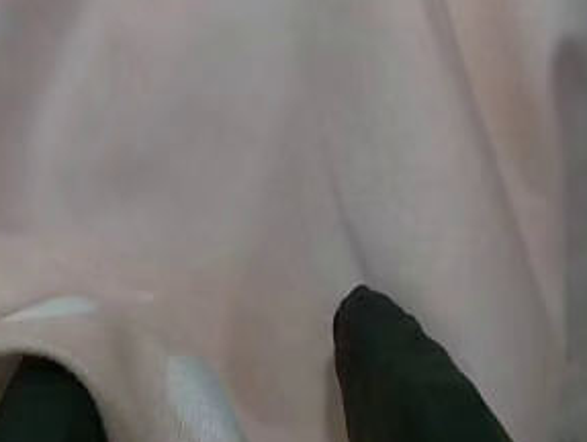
[request] How far back from the lens is pixel (x=33, y=400)?
a) 7.7 cm
b) 14.9 cm
[reply] a
[request] From this vantage point, how far off is pixel (x=62, y=213)?
a) 1.6 cm
b) 6.2 cm
c) 3.2 cm
d) 12.0 cm
[reply] d
[request] Give the 3D distance separating pixel (x=33, y=400) and pixel (x=228, y=168).
a) 9.7 cm
b) 1.7 cm
c) 5.4 cm
d) 3.0 cm
[reply] c
[request] What's the depth of pixel (x=158, y=322) in this frame?
a) 6.0 cm
b) 11.2 cm
c) 3.2 cm
[reply] b
[request] Is pixel (x=58, y=307) in front of pixel (x=540, y=375), as seen from the camera?
a) No
b) Yes
[reply] b
[request] What's the spatial distance between pixel (x=62, y=213) and pixel (x=540, y=375)?
a) 7.0 cm
b) 11.0 cm
c) 4.4 cm
[reply] a
